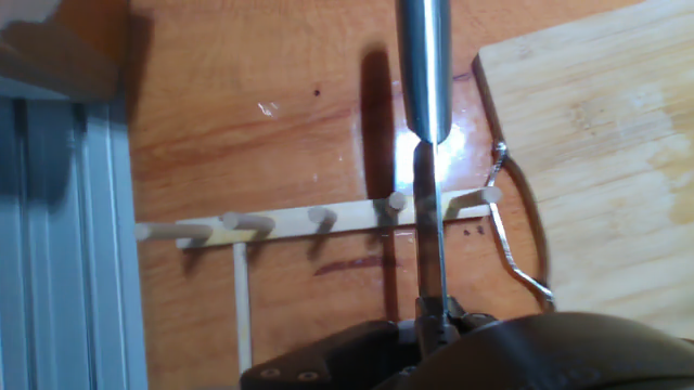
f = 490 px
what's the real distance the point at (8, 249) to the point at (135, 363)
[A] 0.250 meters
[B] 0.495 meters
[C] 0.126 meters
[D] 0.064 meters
[C] 0.126 meters

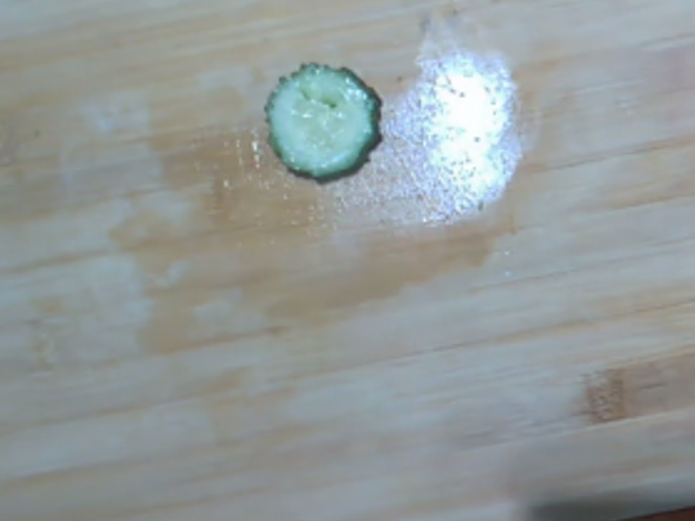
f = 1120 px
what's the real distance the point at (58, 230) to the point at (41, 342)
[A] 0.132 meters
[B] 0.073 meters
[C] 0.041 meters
[C] 0.041 meters

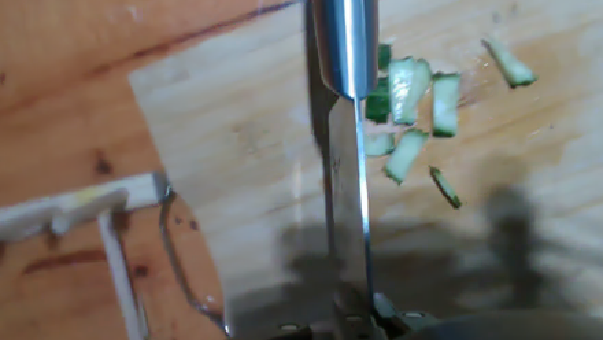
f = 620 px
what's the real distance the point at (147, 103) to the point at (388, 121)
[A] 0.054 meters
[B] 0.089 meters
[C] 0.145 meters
[C] 0.145 meters

